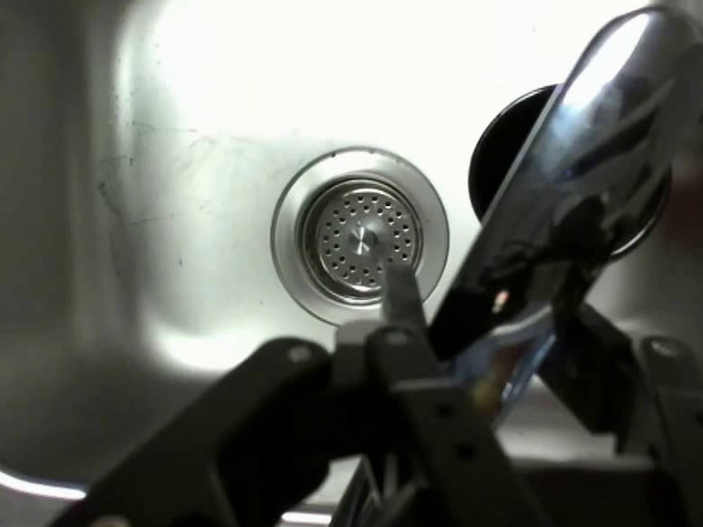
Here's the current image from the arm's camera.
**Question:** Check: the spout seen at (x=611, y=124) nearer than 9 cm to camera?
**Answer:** no

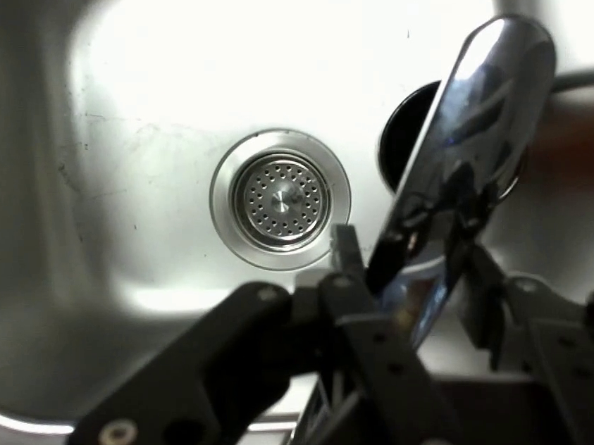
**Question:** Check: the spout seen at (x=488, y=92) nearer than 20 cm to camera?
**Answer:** yes

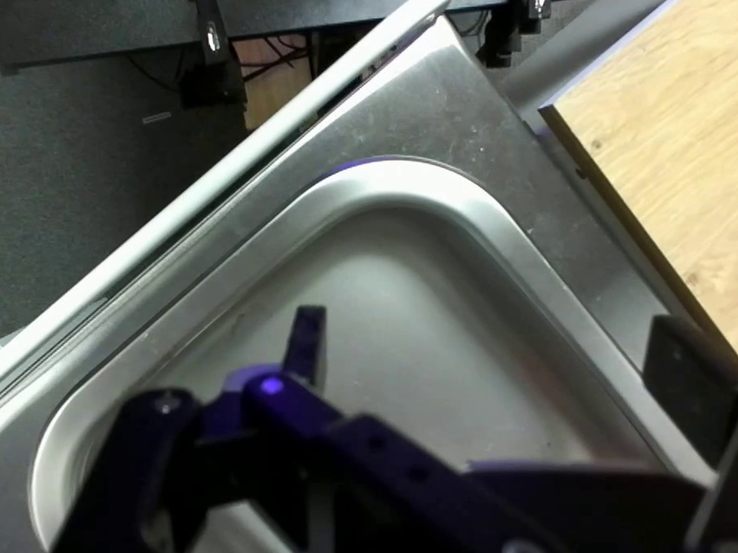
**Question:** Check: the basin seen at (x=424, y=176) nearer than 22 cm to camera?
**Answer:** no

